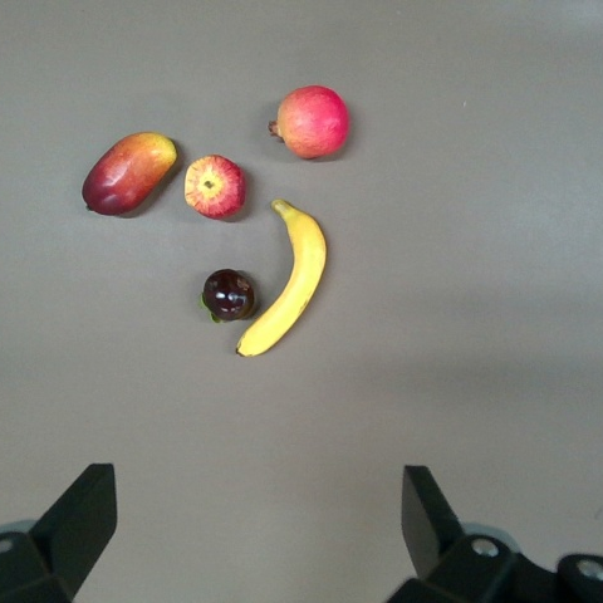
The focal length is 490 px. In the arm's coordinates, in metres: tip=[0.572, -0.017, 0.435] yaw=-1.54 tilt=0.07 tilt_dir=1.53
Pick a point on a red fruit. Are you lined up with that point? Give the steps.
Red fruit: at (312, 124)
Where the gripper would land: (307, 327)
Offset right in the picture ≈ 0.011 m
Offset up in the picture ≈ 0.222 m
Picture right, in the arm's axes = (cos(yaw), sin(yaw)) = (cos(-1.54), sin(-1.54)) = (0.031, -1.000)
Picture up, in the arm's axes = (-sin(yaw), cos(yaw)) = (1.000, 0.031)
Move = offset right × picture right + offset up × picture up = 0.011 × (0.031, -1.000) + 0.222 × (1.000, 0.031) = (0.222, -0.004) m
New position = tip + move = (0.572, -0.017) + (0.222, -0.004) = (0.794, -0.021) m
Distance to move = √(0.222² + (-0.004)²) = 0.222 m
Lined up (within 0.02 m)? 0.222 ≥ 0.02, so no
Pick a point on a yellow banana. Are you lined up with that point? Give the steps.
Yellow banana: at (278, 319)
Where the gripper would land: (307, 327)
Offset right in the picture ≈ -0.033 m
Offset up in the picture ≈ 0.014 m
Picture right, in the arm's axes = (cos(yaw), sin(yaw)) = (cos(-1.54), sin(-1.54)) = (0.031, -1.000)
Picture up, in the arm's axes = (-sin(yaw), cos(yaw)) = (1.000, 0.031)
Move = offset right × picture right + offset up × picture up = -0.033 × (0.031, -1.000) + 0.014 × (1.000, 0.031) = (0.013, 0.033) m
New position = tip + move = (0.572, -0.017) + (0.013, 0.033) = (0.585, 0.016) m
Distance to move = √(0.013² + 0.033²) = 0.035 m
Lined up (within 0.02 m)? 0.035 ≥ 0.02, so no
